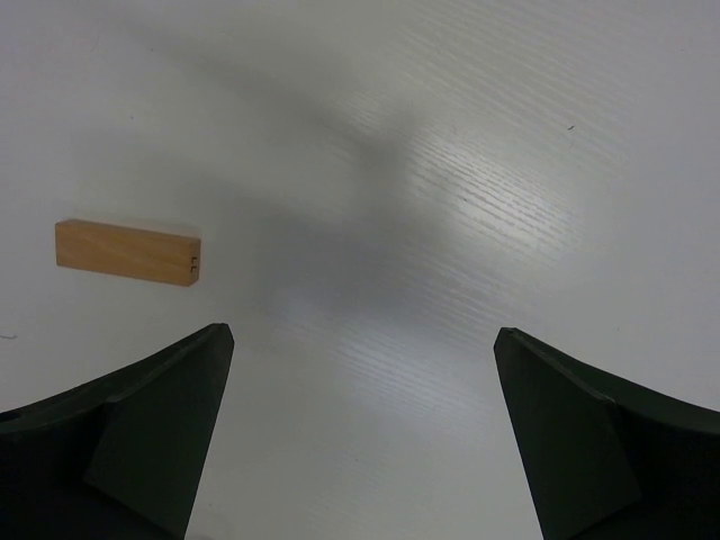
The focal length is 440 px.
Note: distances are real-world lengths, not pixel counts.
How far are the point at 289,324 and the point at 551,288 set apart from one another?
0.150m

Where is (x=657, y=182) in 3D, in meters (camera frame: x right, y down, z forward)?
(0.151, -0.048, 0.228)

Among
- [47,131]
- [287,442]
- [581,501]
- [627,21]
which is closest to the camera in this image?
[581,501]

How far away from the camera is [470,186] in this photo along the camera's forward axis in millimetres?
232

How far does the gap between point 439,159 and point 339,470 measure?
0.201m

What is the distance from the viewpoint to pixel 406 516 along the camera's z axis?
29.1cm

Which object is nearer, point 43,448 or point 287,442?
point 43,448

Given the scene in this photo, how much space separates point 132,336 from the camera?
26.3cm

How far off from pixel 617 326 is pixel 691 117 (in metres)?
0.114

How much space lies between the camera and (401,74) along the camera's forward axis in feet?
0.720

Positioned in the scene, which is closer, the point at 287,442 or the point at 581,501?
the point at 581,501

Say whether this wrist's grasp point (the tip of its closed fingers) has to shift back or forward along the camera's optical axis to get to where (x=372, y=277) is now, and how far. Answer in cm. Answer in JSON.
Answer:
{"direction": "forward", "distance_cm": 9.9}

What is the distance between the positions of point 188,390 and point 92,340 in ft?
0.636

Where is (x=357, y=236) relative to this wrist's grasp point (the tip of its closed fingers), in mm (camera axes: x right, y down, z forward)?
(-3, -43, 93)

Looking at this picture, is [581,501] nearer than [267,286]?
Yes

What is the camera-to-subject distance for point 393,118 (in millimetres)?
225

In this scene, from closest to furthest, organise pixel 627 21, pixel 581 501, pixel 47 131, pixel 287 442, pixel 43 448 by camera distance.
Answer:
pixel 43 448, pixel 581 501, pixel 627 21, pixel 47 131, pixel 287 442

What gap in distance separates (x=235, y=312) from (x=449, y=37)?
0.185 metres

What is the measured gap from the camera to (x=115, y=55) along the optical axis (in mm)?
222

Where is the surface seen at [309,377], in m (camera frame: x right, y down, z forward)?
(-0.035, 0.061, 0.266)

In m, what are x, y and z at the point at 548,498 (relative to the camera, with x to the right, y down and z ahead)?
(0.044, 0.054, 0.107)

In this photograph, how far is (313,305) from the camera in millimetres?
253

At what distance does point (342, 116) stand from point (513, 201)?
0.100 m

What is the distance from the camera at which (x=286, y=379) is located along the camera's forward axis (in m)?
0.267

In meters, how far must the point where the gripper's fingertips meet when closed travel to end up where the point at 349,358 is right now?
0.116

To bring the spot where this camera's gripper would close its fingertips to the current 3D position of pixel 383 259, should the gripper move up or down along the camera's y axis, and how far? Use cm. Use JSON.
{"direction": "up", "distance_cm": 3.0}

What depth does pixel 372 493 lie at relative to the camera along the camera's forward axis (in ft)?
0.939
